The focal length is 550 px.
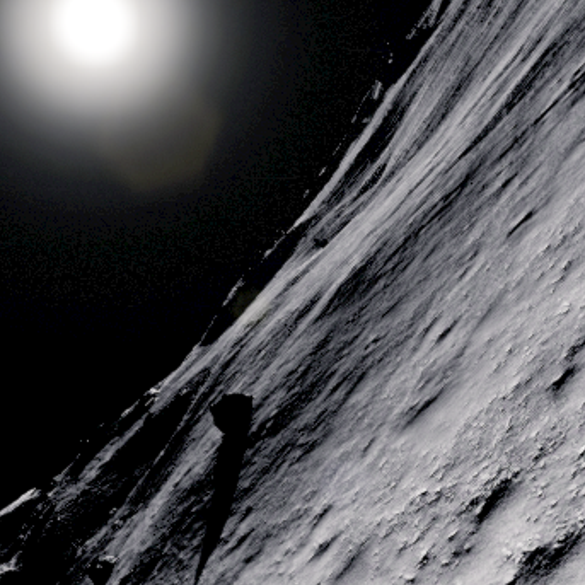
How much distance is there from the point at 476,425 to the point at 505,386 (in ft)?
1.79

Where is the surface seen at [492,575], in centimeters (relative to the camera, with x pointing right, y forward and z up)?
(152, 385, -216)

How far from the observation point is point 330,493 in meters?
8.59

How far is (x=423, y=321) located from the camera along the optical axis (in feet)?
35.6

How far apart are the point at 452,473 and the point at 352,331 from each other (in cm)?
946

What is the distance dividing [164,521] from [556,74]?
59.9 feet

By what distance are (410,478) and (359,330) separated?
8.23 meters

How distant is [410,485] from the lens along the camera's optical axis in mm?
6257

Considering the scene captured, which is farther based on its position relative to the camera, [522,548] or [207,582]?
[207,582]

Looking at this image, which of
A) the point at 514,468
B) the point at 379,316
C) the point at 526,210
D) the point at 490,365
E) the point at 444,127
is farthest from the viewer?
the point at 444,127

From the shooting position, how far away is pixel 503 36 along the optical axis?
100 feet

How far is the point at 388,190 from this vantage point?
3297 centimetres

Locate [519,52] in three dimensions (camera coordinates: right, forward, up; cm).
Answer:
(941, 2464, 965)

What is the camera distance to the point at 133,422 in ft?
168

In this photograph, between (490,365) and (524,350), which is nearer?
(524,350)

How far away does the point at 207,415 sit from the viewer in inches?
1019

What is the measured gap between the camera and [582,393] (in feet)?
15.3

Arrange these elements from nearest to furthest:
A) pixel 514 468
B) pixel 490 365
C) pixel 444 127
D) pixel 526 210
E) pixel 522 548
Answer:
pixel 522 548 → pixel 514 468 → pixel 490 365 → pixel 526 210 → pixel 444 127

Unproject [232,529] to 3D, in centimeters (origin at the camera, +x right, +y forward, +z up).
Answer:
(-135, 1161, -538)

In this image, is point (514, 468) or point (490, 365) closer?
point (514, 468)

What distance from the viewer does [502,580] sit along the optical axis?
3.72 metres

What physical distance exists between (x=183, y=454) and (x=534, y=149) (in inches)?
774

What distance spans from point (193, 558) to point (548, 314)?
10.4m
